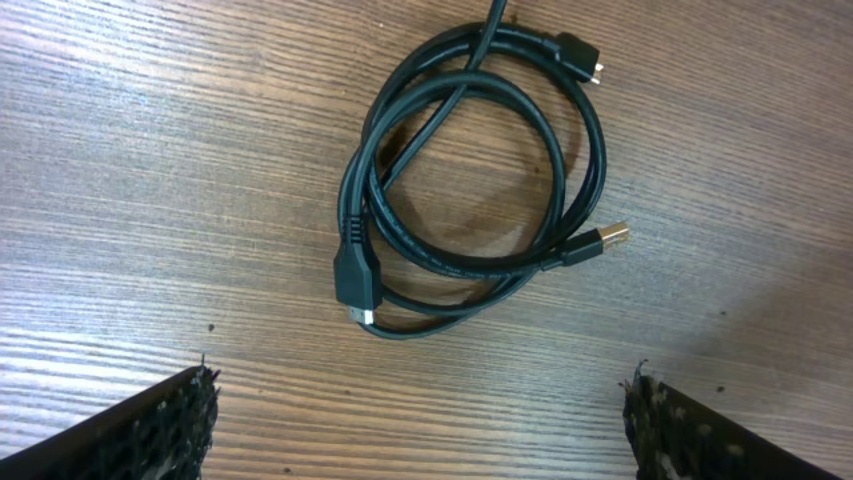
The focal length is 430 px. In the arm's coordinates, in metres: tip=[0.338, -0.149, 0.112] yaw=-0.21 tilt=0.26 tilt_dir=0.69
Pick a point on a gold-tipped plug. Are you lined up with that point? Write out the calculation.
Gold-tipped plug: pixel (615, 234)
Where the gripper would land: (384, 246)
Gap right in the picture ~ 0.097 m
Gap up in the picture ~ 0.014 m
Picture right, in the arm's axes = (cos(yaw), sin(yaw)) = (cos(-0.21), sin(-0.21)) = (0.978, -0.208)
Picture up, in the arm's axes = (-sin(yaw), cos(yaw)) = (0.208, 0.978)
Move = gap right * picture right + gap up * picture up = 0.097 * (0.978, -0.208) + 0.014 * (0.208, 0.978) = (0.098, -0.006) m
Goal = tip + move = (0.338, -0.149) + (0.098, -0.006) = (0.436, -0.155) m
Length of the move = sqrt(0.098**2 + (-0.006)**2) = 0.098 m
Lined up (within 0.02 m)? 0.098 >= 0.02, so no
